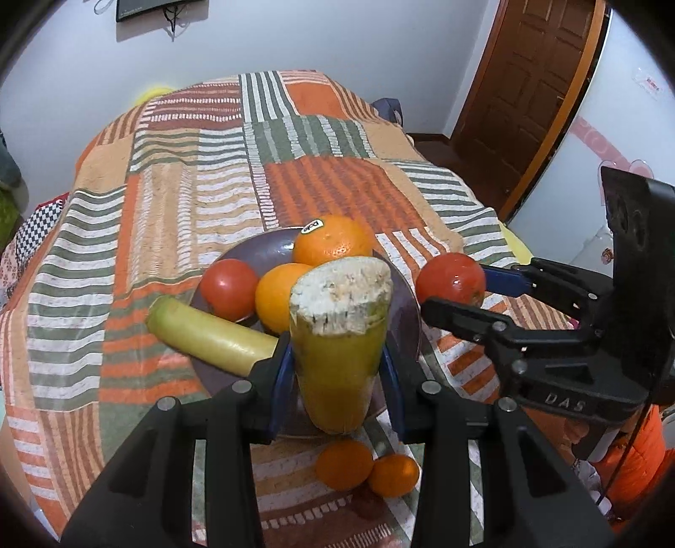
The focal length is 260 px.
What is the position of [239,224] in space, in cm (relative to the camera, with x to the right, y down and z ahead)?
(-10.7, -5.0, 26.1)

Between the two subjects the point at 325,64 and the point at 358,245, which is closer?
the point at 358,245

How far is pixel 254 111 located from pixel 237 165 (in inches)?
6.80

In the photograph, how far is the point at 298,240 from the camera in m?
0.209

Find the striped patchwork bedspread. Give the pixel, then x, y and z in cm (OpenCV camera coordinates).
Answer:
[168,189], at (-21.2, -10.3, 26.1)

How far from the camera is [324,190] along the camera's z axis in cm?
31.5

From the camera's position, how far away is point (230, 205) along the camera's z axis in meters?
0.276

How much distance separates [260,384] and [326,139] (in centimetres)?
40.3

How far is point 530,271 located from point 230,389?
0.184 m

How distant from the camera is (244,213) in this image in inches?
10.68

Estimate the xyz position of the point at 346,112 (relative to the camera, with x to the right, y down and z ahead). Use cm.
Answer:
(1.6, -34.7, 48.9)

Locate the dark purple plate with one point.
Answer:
(253, 253)

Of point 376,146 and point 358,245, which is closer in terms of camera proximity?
point 358,245

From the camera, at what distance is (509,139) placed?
140.5 cm

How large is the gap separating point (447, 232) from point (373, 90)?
1451mm

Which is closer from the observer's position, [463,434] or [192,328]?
[463,434]

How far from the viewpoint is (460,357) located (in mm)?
205

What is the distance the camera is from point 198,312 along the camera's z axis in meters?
0.158

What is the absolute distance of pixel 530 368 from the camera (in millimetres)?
78

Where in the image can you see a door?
(531, 84)
